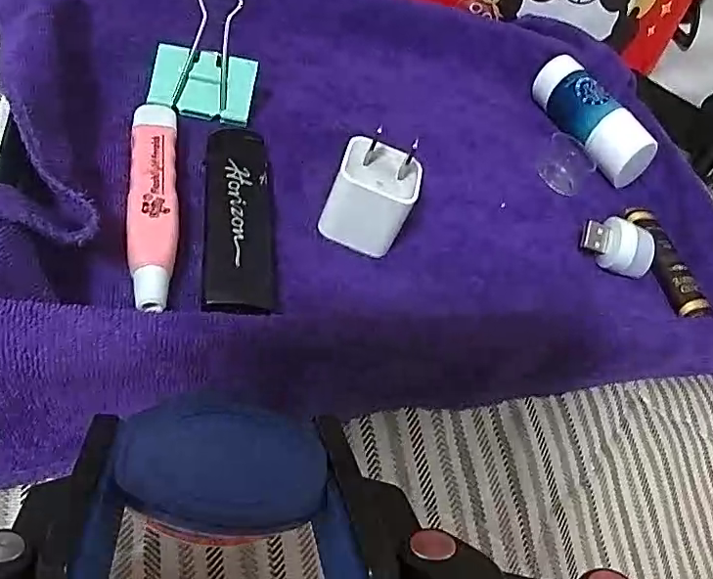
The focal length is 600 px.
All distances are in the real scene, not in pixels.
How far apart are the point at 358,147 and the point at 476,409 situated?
0.095 metres

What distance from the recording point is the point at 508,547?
0.554 ft

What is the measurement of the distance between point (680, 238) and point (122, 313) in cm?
28.9

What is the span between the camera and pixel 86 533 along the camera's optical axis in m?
0.077

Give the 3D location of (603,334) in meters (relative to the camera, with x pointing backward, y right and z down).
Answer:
(-0.183, 0.081, 0.014)

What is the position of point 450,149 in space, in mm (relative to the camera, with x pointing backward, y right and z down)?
(-274, 45, -64)

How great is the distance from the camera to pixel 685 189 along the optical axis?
298 mm

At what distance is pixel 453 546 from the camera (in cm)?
8.2

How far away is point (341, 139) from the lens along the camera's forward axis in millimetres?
249

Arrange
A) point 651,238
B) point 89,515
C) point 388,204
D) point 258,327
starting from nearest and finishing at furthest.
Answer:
point 89,515 < point 258,327 < point 388,204 < point 651,238

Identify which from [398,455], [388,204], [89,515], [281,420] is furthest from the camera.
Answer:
[388,204]

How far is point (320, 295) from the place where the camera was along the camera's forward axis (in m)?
0.194

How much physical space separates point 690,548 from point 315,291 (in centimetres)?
17.7

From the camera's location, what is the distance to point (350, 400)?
16.1cm

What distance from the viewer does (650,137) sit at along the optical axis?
295 millimetres

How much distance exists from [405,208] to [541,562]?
0.399 feet

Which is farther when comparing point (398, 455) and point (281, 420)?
point (398, 455)

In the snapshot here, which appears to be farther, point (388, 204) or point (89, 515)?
point (388, 204)

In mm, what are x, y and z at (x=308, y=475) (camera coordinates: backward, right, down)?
(-98, -7, 31)

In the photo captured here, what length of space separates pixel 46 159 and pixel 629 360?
0.200m

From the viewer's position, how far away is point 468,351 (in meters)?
0.163

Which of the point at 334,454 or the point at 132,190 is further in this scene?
the point at 132,190
